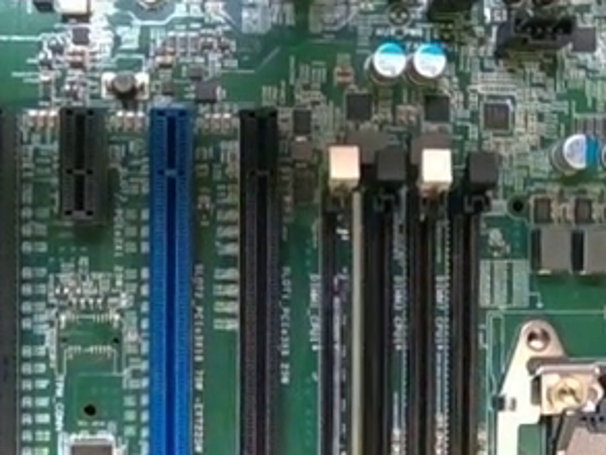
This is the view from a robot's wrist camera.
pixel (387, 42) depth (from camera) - 8 inches
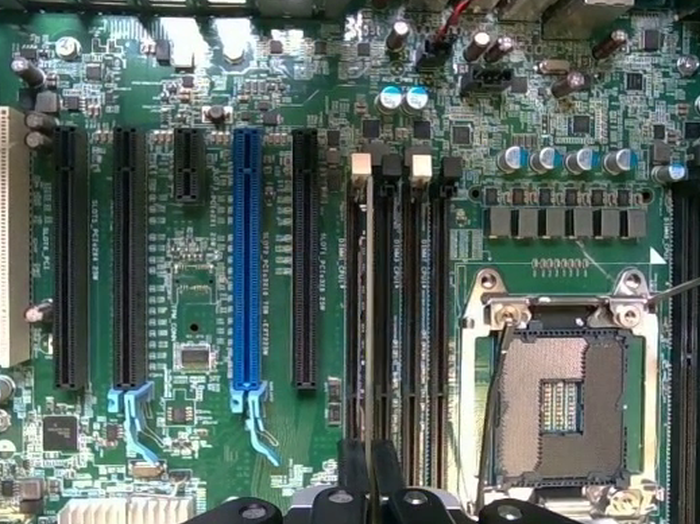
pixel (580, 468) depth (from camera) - 8 inches
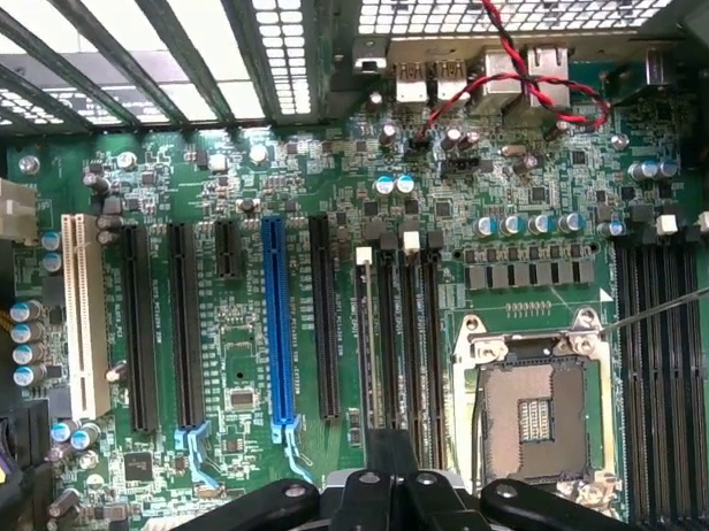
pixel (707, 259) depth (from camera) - 9 inches
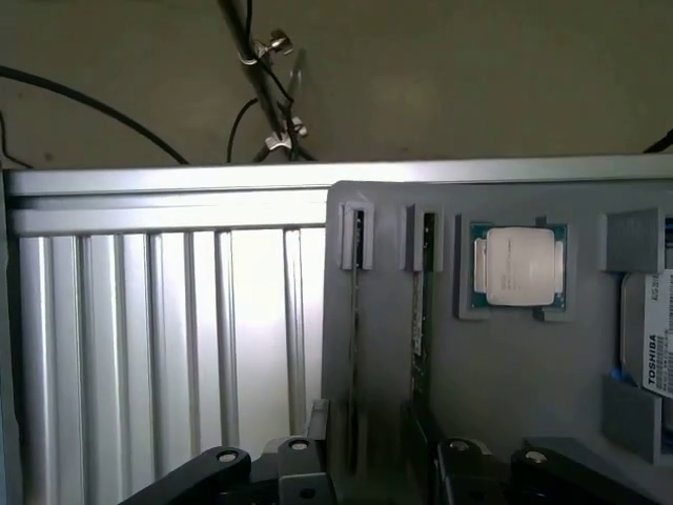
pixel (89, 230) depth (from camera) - 9 inches
